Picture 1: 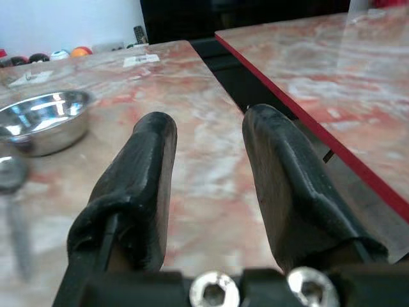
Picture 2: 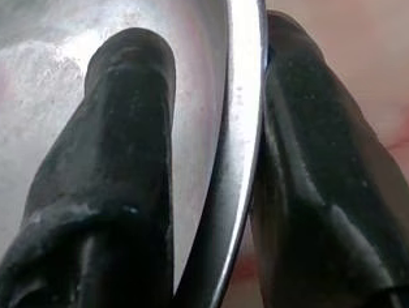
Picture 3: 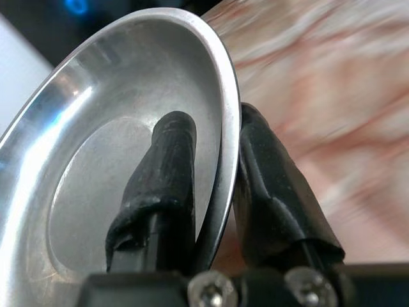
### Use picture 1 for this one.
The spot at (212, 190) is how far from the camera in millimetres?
231

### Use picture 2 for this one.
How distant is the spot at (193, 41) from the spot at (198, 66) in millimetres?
7

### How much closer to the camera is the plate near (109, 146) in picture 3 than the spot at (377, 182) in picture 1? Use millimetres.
62

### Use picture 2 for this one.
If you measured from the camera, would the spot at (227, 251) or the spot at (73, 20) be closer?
spot at (227, 251)

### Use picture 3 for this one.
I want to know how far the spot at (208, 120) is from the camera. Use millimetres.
115

